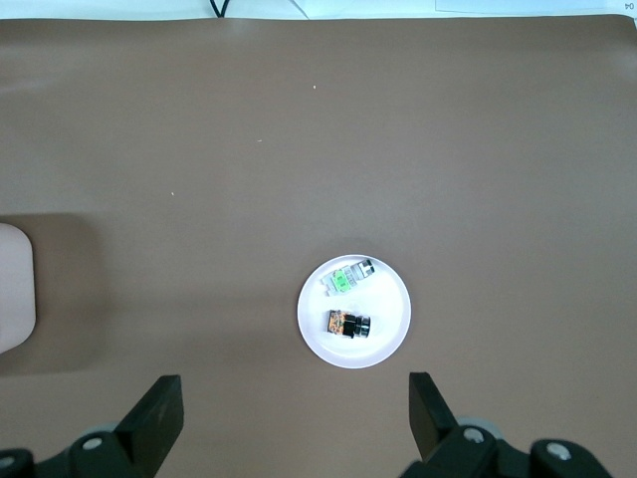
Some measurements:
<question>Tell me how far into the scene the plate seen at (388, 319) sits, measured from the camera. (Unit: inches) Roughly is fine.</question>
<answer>Somewhere near 25 in.</answer>
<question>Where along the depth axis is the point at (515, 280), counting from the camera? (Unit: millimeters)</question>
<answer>Depth: 652 mm.</answer>
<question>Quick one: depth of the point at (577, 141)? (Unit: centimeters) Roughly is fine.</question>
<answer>The depth is 66 cm.</answer>
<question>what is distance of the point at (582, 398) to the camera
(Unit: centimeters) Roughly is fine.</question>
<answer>Around 65 cm.</answer>
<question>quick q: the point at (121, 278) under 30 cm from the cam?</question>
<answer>Nope.</answer>
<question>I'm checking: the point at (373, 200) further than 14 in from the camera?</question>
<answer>Yep.</answer>
